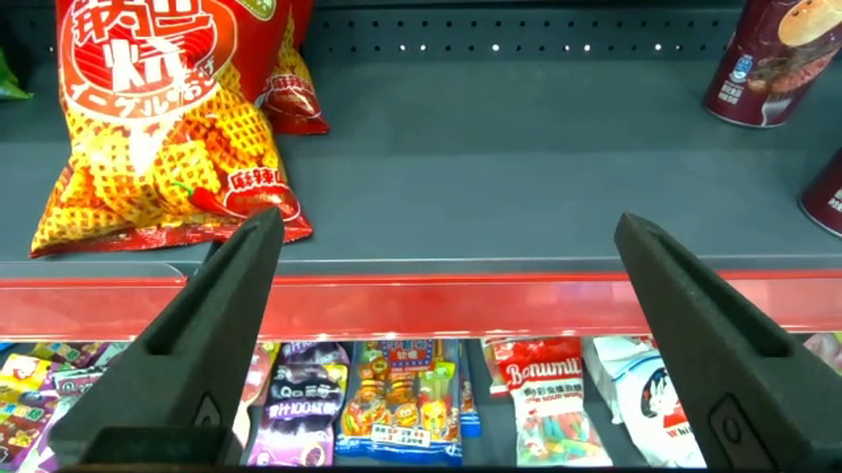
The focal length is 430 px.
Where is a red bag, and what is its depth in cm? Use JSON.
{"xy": [157, 118], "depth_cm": 20.3}
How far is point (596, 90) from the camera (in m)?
0.363
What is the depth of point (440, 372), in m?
0.532
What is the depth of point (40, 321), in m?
0.226
